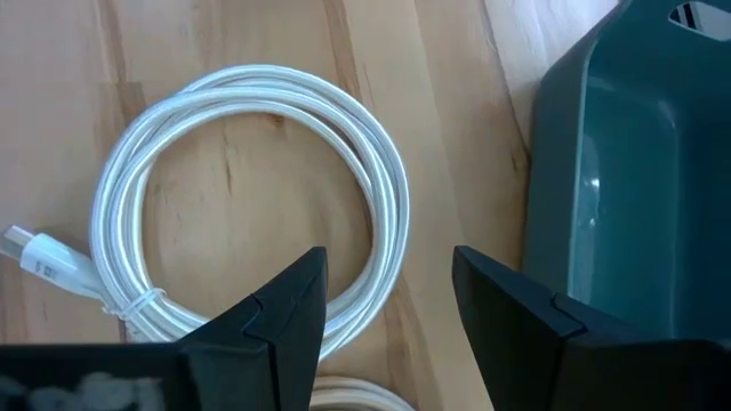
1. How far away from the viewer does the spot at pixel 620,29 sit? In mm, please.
Roughly 204 mm from the viewpoint.
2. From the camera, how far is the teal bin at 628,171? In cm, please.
24.8 cm or so.
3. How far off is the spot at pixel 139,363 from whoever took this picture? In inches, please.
The depth is 1.3 in.
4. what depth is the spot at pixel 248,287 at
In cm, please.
About 17.9 cm from the camera.
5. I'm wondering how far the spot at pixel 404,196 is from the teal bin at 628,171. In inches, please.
About 6.7 in apart.
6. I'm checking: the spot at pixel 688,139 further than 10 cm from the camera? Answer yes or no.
yes
